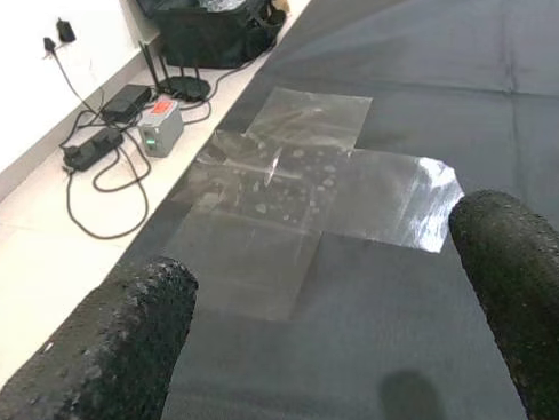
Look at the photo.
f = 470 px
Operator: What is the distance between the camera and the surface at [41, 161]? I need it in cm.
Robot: 140.6
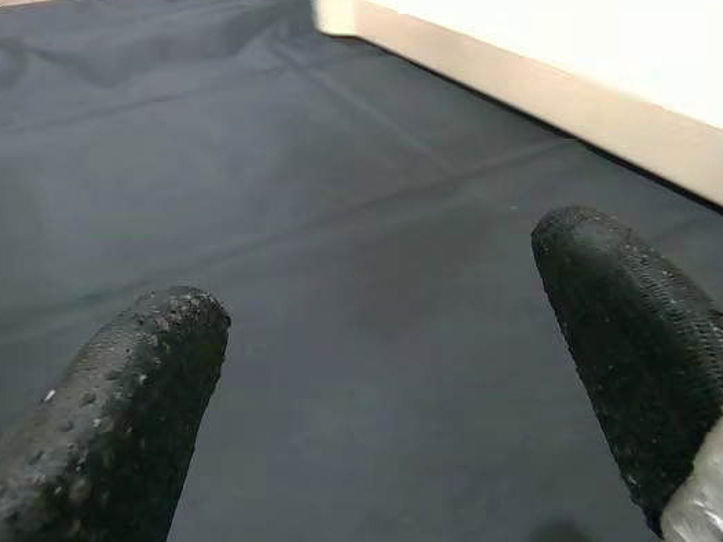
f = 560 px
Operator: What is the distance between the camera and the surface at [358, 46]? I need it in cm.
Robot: 48.2
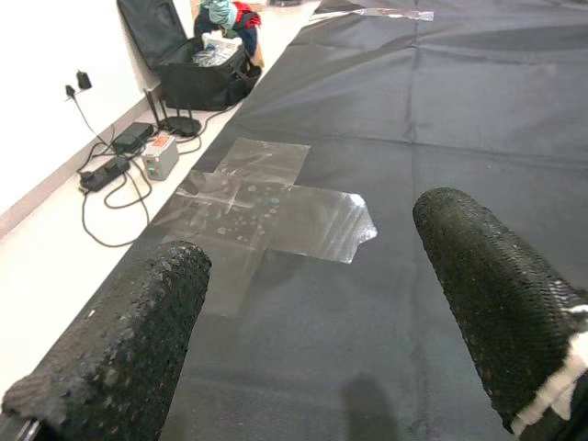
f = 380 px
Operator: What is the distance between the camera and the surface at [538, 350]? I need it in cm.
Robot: 6.1
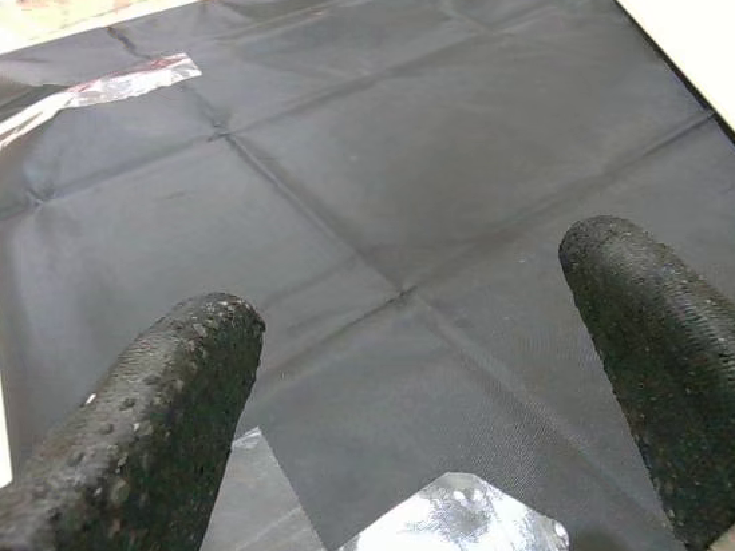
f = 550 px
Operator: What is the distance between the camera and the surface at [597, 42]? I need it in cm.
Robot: 40.8
